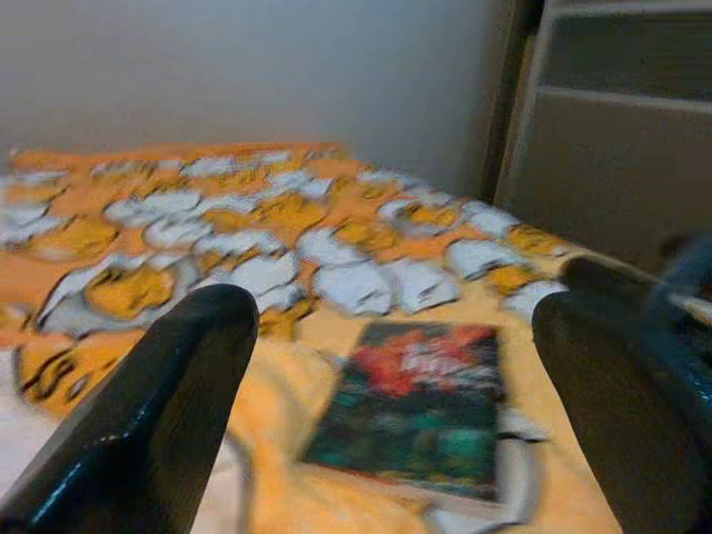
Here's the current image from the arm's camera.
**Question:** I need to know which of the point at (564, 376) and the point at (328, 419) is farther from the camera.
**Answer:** The point at (328, 419)

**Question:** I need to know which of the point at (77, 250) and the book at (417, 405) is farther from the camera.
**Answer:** The point at (77, 250)

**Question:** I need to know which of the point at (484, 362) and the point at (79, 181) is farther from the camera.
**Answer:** The point at (79, 181)

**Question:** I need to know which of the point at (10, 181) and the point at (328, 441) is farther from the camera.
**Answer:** The point at (10, 181)

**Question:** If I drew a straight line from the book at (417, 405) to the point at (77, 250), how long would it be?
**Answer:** 52.5 centimeters

